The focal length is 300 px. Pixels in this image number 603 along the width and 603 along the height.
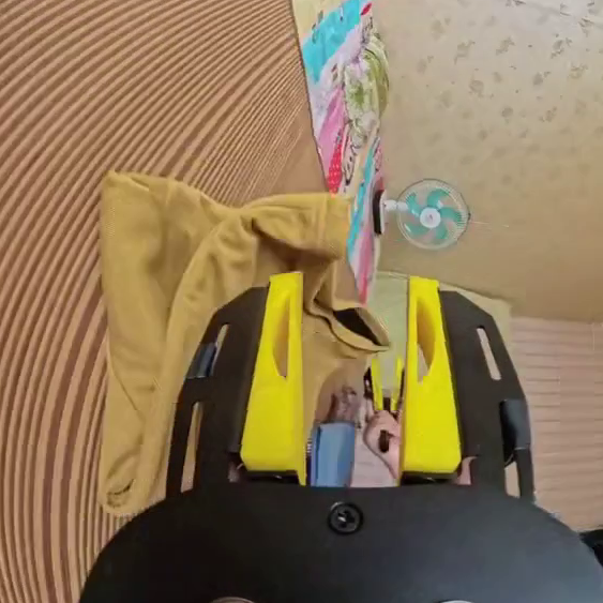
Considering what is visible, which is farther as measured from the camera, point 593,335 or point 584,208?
point 593,335

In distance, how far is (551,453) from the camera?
1.87m

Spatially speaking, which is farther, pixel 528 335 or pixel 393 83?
pixel 528 335

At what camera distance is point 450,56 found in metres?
0.85

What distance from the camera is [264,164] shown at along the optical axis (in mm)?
447

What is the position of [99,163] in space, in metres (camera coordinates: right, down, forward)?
(-0.167, -0.105, 0.201)

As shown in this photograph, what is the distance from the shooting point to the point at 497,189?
1.38m

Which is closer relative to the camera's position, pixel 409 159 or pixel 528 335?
pixel 409 159

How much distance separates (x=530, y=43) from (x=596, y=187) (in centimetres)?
97.6

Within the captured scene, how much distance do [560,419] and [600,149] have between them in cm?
233.0

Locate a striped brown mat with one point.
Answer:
[1, 187]

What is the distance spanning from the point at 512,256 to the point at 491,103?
4.142 ft

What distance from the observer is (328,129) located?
2.310 feet

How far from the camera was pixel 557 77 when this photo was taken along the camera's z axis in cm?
71.2

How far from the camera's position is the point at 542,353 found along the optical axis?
7.258ft

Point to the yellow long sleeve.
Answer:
[162, 316]

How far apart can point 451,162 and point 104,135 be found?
159.7cm

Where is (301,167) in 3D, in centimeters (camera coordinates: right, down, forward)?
(-0.7, -27.3, 58.6)

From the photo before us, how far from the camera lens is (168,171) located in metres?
0.28
